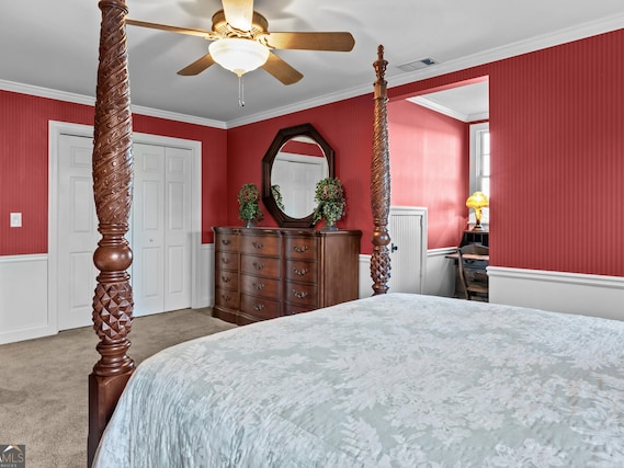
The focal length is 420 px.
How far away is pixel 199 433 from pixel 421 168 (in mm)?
3978

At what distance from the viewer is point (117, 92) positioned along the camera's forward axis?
147 centimetres

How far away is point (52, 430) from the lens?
93.0 inches

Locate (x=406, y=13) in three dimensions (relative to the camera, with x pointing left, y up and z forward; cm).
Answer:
(-59, 138, 266)

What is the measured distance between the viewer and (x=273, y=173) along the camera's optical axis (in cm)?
509

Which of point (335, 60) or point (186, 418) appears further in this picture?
point (335, 60)

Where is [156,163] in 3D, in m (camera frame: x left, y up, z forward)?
(1.91, 0.86, 5.16)

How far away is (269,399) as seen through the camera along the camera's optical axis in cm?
107

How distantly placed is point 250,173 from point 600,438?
492 cm

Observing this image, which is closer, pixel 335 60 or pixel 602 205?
pixel 602 205

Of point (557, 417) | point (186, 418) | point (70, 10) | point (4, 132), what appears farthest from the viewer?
point (4, 132)

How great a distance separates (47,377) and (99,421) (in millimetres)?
2177

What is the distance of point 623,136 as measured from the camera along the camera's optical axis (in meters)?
2.71

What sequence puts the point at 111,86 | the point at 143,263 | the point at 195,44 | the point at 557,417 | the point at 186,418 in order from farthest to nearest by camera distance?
the point at 143,263 → the point at 195,44 → the point at 111,86 → the point at 186,418 → the point at 557,417

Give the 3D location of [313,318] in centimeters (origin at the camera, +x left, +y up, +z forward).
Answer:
(0, -38, 189)

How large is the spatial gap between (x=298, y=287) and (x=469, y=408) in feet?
10.3

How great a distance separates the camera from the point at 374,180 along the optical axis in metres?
2.72

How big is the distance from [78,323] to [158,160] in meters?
2.08

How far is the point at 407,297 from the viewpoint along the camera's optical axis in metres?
2.39

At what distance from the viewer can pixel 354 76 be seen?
12.5 feet

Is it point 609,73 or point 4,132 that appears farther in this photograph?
point 4,132

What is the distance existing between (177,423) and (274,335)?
19.3 inches

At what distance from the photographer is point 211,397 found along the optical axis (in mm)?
1142
